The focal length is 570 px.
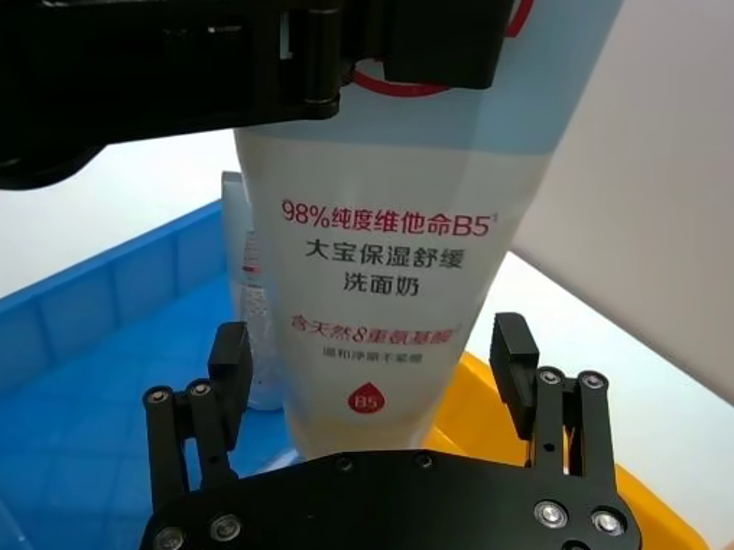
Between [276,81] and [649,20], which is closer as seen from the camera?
[276,81]

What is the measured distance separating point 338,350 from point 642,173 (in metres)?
0.37

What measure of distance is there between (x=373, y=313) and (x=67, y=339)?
0.29 m

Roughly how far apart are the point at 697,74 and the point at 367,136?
0.36 m

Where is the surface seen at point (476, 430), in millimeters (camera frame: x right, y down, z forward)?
(67, 96, 352)

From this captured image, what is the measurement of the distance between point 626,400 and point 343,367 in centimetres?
34.8

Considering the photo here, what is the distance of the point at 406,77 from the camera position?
0.287ft

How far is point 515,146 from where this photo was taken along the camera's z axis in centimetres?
10.3

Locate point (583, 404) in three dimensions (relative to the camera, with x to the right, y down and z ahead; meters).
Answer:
(0.055, 0.033, 0.146)

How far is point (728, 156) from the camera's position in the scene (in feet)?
1.25

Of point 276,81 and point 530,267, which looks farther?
point 530,267

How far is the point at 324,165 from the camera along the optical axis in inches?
4.15

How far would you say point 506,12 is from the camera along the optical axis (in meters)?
0.08

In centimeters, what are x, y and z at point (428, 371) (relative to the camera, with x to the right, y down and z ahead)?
(1.6, 2.6, 15.2)

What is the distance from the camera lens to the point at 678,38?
0.37m

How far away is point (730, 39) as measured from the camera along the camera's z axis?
353 millimetres

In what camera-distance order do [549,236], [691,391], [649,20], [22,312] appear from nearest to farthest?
[22,312]
[649,20]
[691,391]
[549,236]

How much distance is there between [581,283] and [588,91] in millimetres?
167

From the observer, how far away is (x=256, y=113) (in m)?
0.08

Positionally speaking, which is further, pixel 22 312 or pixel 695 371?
pixel 695 371

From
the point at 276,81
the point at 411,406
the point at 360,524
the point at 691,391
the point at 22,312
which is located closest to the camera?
the point at 276,81

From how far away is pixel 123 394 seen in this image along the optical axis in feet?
1.16

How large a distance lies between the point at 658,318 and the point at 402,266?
41.0cm
